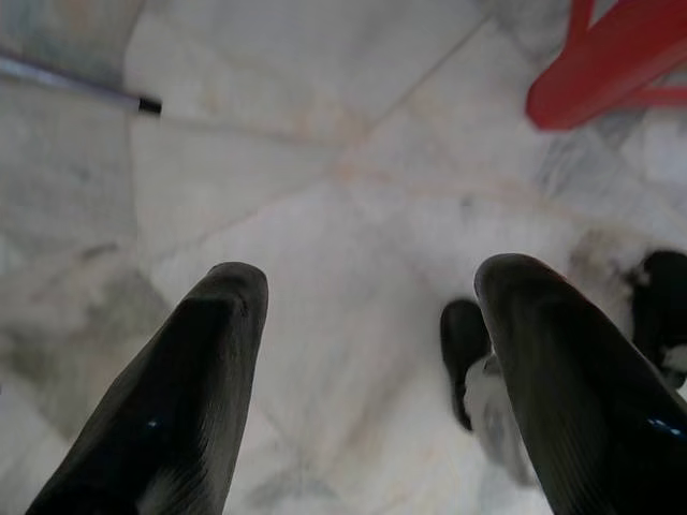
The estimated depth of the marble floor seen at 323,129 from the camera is 63 centimeters.
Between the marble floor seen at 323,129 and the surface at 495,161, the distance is 25 centimeters.
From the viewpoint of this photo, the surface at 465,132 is 61 centimeters away.
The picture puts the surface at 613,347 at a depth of 6 centimeters.
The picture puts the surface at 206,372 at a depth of 6 centimeters.
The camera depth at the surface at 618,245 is 60 centimeters.
